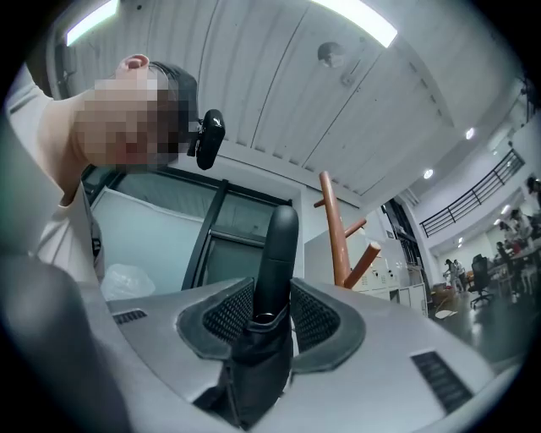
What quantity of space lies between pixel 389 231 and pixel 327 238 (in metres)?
2.38

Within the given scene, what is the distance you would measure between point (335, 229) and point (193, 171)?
6.061 feet

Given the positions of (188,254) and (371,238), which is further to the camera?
(188,254)

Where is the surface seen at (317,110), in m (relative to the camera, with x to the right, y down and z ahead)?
(0.467, -1.081, 1.058)

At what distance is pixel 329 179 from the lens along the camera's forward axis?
34.9 centimetres

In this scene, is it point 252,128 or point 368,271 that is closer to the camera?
point 368,271

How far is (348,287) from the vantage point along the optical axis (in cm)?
18.7

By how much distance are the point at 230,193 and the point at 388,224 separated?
10.635 ft

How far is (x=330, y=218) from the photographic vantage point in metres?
0.28

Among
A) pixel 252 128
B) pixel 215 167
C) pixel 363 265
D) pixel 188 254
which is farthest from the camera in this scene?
pixel 215 167

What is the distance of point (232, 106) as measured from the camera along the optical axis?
1090 mm

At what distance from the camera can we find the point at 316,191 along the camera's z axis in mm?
1743

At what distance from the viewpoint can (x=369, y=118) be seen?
3.281ft

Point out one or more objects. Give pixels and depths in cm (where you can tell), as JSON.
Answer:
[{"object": "handle", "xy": [275, 245]}, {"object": "stand", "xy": [336, 227], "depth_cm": 26.3}]

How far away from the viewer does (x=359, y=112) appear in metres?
0.98

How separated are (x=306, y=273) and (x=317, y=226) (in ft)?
1.88

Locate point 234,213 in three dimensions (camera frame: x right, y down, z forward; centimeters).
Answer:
(-48.4, -2.1, 160.8)

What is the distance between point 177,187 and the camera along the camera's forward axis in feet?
4.66
